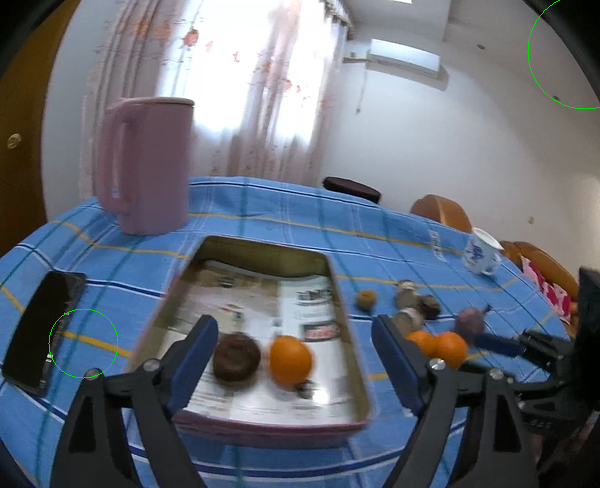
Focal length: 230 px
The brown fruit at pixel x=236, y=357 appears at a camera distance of 0.147 metres.
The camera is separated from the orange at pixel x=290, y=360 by 0.151 metres.
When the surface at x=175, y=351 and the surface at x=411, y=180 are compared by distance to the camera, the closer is the surface at x=175, y=351.
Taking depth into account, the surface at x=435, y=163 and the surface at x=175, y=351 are 2.781 metres apart.
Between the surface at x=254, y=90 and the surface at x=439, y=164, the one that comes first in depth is the surface at x=254, y=90.
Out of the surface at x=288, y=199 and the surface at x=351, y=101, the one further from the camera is the surface at x=351, y=101.
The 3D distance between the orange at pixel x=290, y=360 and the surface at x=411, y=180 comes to 2.659 metres.
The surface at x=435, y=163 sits 2.050 metres from the camera.
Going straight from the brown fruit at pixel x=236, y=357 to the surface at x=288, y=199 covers 0.365 metres.
